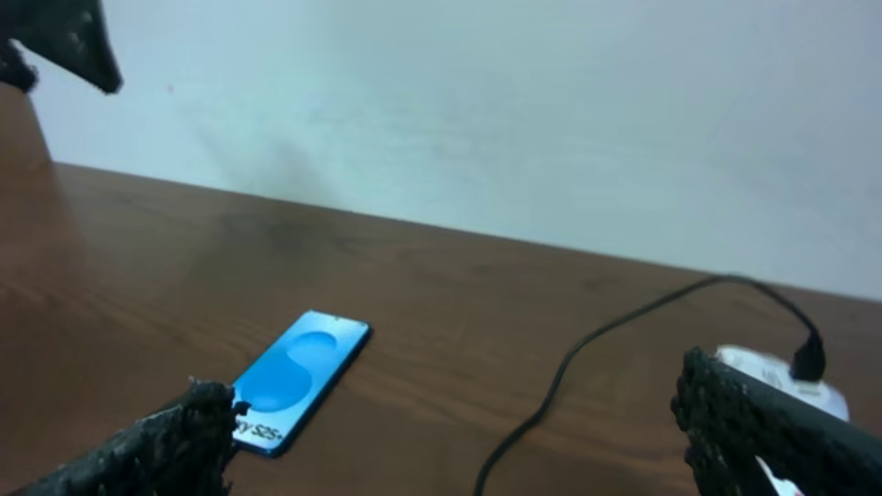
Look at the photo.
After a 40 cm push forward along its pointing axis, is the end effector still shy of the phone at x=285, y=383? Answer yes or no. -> No
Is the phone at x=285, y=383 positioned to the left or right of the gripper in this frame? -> For the phone at x=285, y=383, it's left.
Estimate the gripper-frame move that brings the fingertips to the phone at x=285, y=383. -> The gripper should go 12.3 cm to the left, 17.8 cm down and 20.7 cm forward.
